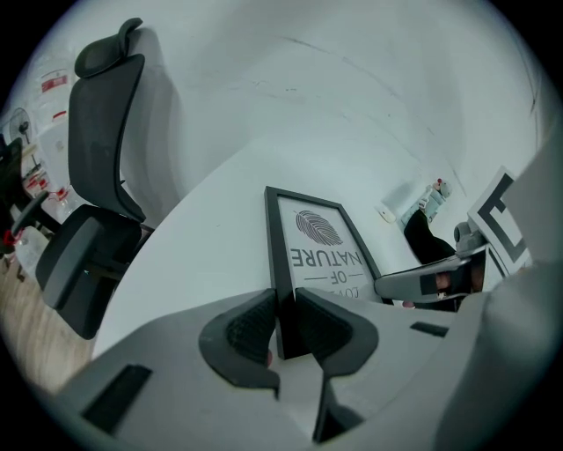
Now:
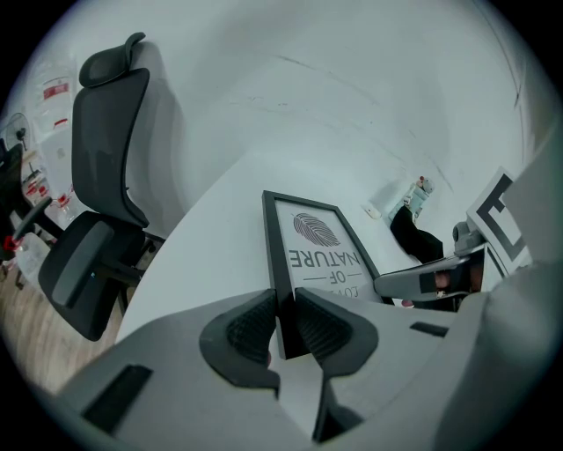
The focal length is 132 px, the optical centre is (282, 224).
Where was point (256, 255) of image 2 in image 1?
[250, 272]
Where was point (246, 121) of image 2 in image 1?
[249, 107]
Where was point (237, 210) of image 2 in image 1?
[230, 210]
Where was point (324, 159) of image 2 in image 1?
[335, 153]
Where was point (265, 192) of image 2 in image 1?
[267, 188]
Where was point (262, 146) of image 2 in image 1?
[266, 136]
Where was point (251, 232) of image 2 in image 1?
[245, 241]
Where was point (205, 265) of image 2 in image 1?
[182, 286]
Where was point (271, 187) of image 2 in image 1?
[274, 182]
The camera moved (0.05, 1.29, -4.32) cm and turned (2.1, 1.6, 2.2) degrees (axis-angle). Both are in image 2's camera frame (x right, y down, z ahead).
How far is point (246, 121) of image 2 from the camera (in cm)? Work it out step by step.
Same point in image 1: (249, 107)
Lens distortion: too large to triangulate
Depth ≈ 33.8 cm
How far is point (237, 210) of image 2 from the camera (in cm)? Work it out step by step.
Same point in image 1: (230, 210)
Lens distortion: small
Without the rotation = (230, 210) rotated by (-2.1, -1.6, -2.2) degrees = (225, 217)
Parallax in x = 225 - 237 = -12 px
Pixels from centre = 225 - 282 = -57 px
Depth = (focal length × move right - pixels from centre × move ahead) / parallax = (132 × 0.05 - (-57) × (-4.32)) / (-12) = (6.6 - 246.24) / (-12) = -239.64 / (-12) = 20.0 cm
